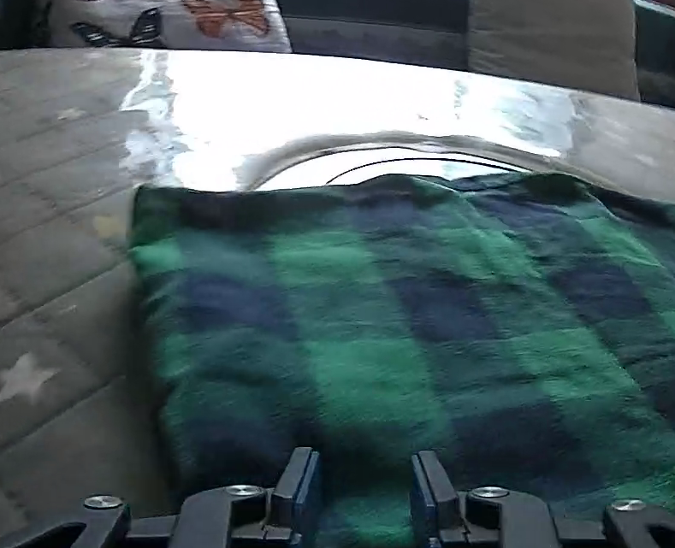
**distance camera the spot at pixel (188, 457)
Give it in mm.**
158mm.

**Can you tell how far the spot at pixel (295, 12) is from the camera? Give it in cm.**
Depth: 176.9cm.

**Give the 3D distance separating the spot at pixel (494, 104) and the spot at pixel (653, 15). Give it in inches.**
Looks like 70.2in.

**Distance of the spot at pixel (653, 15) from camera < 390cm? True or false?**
true

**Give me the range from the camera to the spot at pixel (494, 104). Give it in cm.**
Approximately 55.0cm.

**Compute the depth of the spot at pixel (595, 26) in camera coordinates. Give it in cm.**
The depth is 177.7cm.

